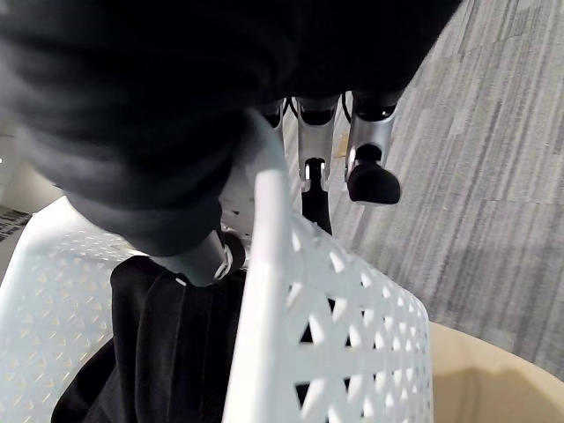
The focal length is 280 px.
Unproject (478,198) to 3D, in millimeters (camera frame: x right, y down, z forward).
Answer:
(448, -56, 596)

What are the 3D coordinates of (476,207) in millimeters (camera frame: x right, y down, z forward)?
(440, -37, 592)

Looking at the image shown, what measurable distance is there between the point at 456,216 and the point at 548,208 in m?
0.149

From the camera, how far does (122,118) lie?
45 millimetres

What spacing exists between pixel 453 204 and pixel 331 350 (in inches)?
27.16

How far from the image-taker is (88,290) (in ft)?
0.737

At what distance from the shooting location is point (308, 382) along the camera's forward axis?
2.50 inches

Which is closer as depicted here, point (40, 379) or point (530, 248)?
point (40, 379)

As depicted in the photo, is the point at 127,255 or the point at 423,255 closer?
the point at 127,255

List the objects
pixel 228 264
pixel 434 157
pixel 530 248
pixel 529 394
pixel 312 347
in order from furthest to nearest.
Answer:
1. pixel 434 157
2. pixel 530 248
3. pixel 529 394
4. pixel 228 264
5. pixel 312 347

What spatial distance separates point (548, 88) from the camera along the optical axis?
1.868 ft

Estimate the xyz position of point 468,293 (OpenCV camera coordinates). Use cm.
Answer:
(38.8, 13.4, 54.3)

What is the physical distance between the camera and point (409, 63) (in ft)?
0.243

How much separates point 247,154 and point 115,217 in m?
0.032

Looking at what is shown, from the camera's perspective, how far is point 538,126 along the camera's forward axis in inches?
22.05

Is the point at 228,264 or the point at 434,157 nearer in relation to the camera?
the point at 228,264

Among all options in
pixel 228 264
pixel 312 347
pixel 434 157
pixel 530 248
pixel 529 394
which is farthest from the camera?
pixel 434 157

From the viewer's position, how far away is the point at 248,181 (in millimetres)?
68

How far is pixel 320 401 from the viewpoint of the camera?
0.066 m

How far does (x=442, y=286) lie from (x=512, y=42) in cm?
62.5

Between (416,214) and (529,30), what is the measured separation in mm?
509

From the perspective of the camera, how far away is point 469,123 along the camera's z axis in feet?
2.227
